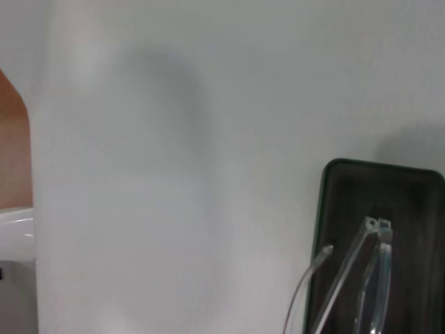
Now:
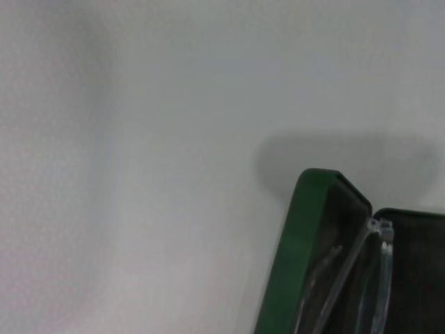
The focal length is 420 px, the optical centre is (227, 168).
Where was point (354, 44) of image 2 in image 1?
[427, 23]
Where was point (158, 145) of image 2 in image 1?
[256, 155]
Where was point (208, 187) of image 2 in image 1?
[307, 184]
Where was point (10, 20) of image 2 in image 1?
[125, 80]
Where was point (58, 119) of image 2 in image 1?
[174, 149]
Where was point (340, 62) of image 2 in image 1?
[415, 43]
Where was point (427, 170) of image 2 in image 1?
out of view
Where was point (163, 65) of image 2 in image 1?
[248, 87]
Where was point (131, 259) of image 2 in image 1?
[250, 256]
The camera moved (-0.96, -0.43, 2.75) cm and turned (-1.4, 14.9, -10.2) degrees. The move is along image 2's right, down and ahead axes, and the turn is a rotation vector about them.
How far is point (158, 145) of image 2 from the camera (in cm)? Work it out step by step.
Same point in image 1: (256, 155)
Lens distortion: small
Corrected for the turn = (256, 155) rotated by (1.4, -14.9, 10.2) degrees = (149, 140)
Parallax in x = 149 - 158 = -9 px, too small to triangulate
Depth by eye: about 21.6 cm
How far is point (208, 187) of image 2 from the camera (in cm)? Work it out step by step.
Same point in image 1: (307, 184)
Lens distortion: small
Corrected for the turn = (307, 184) rotated by (1.4, -14.9, 10.2) degrees = (194, 178)
Parallax in x = 194 - 208 = -14 px
Pixels from centre = 194 - 227 = -33 px
Depth = (focal length * move right - pixels from centre * move ahead) / parallax = (420 * (-0.96) - (-33) * 2.75) / (-14) = (-403.2 - (-90.75)) / (-14) = -312.45 / (-14) = 22.3 cm
